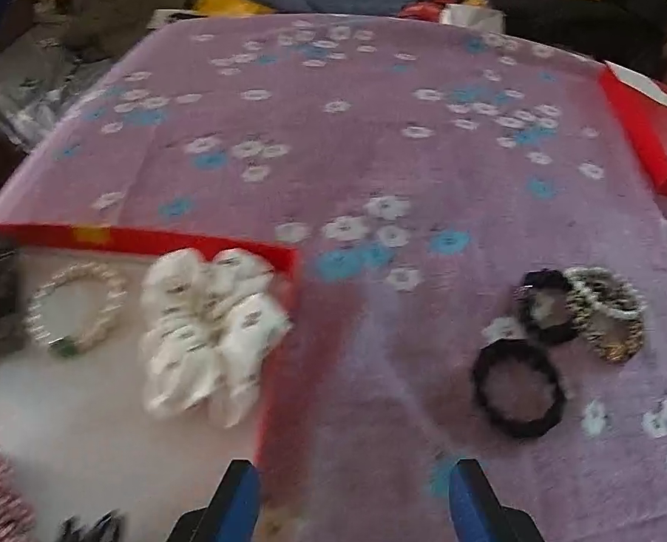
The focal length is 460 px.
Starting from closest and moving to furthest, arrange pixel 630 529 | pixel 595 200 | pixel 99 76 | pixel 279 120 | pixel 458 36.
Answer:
pixel 630 529, pixel 595 200, pixel 279 120, pixel 458 36, pixel 99 76

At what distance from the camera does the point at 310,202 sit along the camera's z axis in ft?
1.031

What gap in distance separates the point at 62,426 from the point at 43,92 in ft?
4.734

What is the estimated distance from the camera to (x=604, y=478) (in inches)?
7.64

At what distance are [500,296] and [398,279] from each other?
6.4 cm

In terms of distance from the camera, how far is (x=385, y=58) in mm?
472

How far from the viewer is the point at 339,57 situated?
0.469 m

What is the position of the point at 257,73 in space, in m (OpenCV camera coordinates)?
(-0.080, -0.210, 0.444)

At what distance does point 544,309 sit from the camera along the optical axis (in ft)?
0.856

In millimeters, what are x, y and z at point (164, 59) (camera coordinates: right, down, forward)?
(-198, -258, 474)

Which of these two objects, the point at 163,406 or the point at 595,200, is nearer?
the point at 163,406

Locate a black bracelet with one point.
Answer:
(517,387)

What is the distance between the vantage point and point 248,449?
0.655 feet

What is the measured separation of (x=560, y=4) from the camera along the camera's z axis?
949 mm

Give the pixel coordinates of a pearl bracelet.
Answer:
(75, 314)

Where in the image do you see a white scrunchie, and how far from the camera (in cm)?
(208, 332), 21.7 cm

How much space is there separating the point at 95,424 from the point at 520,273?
0.879 feet

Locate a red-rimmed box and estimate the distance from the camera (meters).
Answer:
[123,237], 0.260 meters

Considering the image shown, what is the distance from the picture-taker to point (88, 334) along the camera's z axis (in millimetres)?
229

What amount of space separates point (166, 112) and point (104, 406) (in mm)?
294

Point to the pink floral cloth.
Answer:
(359,155)
